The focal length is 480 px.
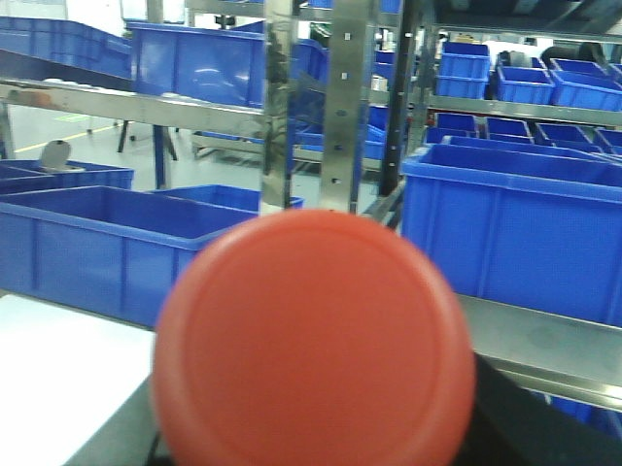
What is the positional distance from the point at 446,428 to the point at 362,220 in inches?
1.30

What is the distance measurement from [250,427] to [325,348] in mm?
14

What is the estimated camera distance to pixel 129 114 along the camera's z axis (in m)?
0.730

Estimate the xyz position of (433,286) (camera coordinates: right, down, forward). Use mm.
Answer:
(20, 11, 76)

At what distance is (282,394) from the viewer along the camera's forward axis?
0.218ft

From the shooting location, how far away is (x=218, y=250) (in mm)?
75

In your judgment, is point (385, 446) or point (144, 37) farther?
point (144, 37)

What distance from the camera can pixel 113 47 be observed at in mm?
1334

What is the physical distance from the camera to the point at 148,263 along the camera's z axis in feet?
2.683

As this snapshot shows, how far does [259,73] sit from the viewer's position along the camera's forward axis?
1073 mm

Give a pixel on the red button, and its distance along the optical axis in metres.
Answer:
(317, 339), 0.069 metres

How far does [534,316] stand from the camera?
550 mm

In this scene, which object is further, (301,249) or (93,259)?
(93,259)

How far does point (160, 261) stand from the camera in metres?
0.810

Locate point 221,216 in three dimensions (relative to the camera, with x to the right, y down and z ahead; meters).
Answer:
(-0.208, -0.005, 1.132)

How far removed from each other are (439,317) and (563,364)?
0.570m

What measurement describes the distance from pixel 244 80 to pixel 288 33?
0.489m

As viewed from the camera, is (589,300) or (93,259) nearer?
(589,300)
